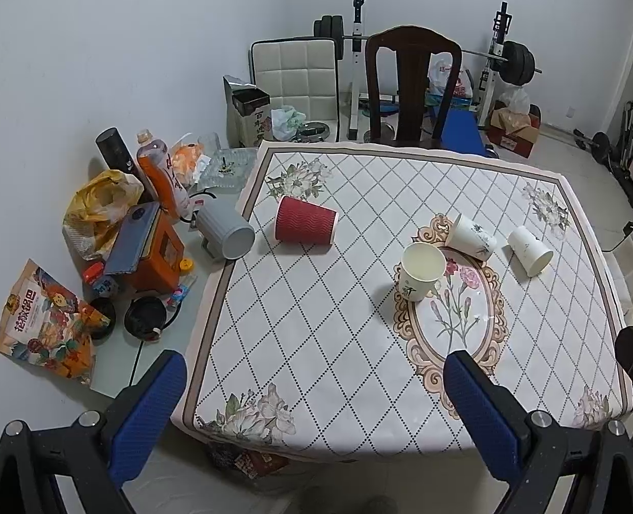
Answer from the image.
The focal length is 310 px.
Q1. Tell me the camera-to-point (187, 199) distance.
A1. About 66.8 cm.

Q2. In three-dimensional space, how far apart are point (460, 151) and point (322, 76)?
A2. About 88.6 cm.

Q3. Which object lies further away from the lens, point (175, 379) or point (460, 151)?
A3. Point (460, 151).

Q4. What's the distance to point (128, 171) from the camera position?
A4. About 53.9 cm.

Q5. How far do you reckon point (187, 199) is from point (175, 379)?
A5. About 64.3 cm.

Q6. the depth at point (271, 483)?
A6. About 58.8 cm.

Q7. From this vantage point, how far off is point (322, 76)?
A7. About 129.9 cm.

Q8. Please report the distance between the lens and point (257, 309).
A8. About 53.5 cm.

